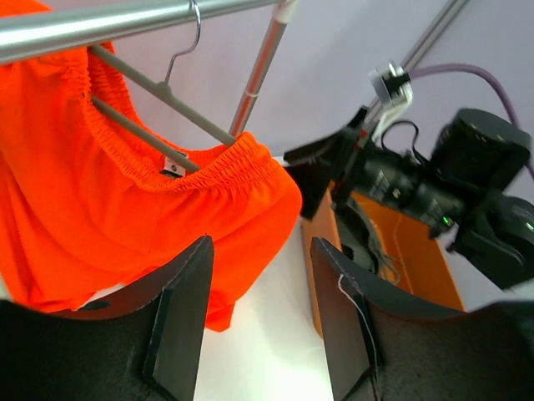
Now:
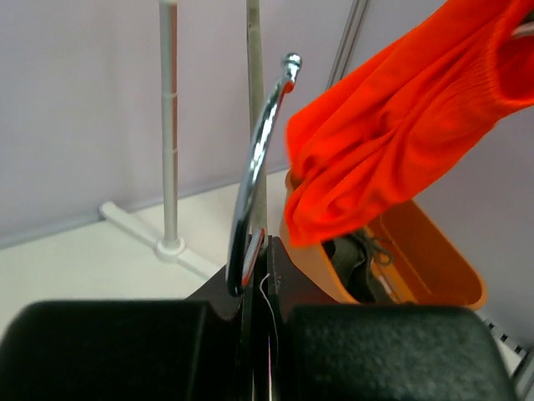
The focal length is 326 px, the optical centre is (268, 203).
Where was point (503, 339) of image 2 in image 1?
hidden
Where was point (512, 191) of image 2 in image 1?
hidden
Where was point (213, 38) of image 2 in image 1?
[294, 25]
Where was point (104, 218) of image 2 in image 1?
hidden
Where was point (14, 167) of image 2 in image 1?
hidden
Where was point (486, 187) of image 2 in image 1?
hidden
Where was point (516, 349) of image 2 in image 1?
hidden
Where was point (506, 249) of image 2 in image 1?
[496, 289]
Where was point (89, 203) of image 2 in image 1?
hidden
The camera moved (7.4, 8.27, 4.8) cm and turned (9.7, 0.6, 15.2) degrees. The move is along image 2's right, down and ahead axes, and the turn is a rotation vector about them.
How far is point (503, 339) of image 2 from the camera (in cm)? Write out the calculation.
Same point in image 1: hidden, so can't triangulate
Depth ≈ 68.0 cm
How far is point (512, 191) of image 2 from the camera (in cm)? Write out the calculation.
Same point in image 1: hidden, so can't triangulate
Depth ≈ 65.0 cm
